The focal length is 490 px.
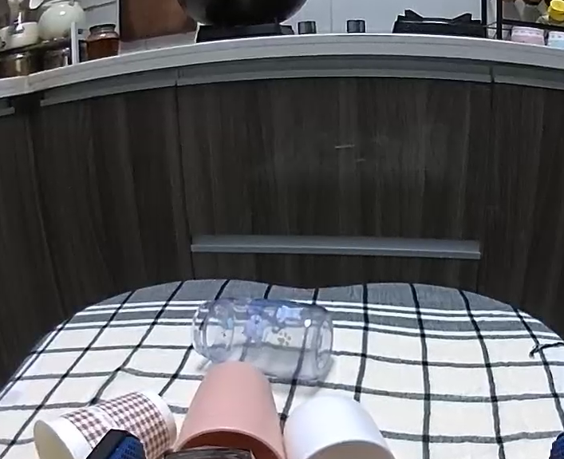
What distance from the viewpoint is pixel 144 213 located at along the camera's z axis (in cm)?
101.8

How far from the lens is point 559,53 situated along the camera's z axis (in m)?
0.73

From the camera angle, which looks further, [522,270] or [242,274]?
[242,274]

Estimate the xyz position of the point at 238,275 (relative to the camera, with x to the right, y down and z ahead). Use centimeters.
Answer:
(-9.0, 9.5, 101.7)

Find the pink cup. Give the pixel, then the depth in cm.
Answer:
(233,424), 27.7 cm

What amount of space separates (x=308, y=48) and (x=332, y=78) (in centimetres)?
7.3

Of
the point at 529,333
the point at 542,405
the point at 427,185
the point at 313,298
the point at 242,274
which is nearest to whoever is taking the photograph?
the point at 542,405

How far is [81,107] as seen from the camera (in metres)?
0.97

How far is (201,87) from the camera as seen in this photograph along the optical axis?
91.3cm

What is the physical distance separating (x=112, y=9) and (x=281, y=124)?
934 millimetres

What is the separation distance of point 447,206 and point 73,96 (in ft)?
2.64

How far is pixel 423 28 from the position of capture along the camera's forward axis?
0.97 m

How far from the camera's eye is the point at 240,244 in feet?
3.26

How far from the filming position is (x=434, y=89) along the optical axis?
0.83 meters

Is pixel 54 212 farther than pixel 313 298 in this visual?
Yes

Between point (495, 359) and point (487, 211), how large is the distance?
50.2 cm

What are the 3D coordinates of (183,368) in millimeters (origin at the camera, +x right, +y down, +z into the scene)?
(-99, 134, 465)

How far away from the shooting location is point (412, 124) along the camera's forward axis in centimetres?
85.7
